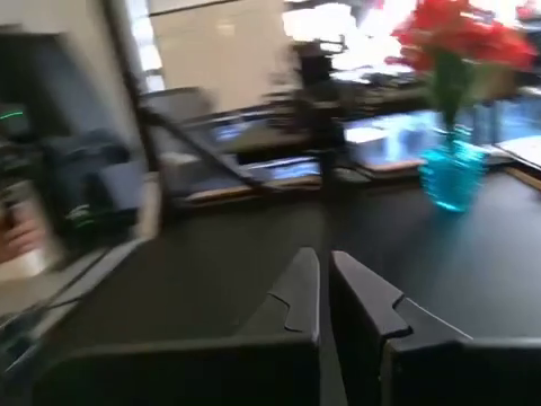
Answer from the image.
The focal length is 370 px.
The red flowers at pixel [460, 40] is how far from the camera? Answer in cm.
~48.2 cm.
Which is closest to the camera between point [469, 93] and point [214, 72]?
Point [469, 93].
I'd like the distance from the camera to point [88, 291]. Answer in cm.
~56.9 cm.
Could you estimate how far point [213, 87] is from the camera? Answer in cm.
~345.4 cm.
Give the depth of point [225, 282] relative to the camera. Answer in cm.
~50.7 cm.
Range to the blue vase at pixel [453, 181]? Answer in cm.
~56.1 cm.
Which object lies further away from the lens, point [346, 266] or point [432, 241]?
Point [432, 241].
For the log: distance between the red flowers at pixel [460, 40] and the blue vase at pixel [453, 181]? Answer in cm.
~20.8 cm.
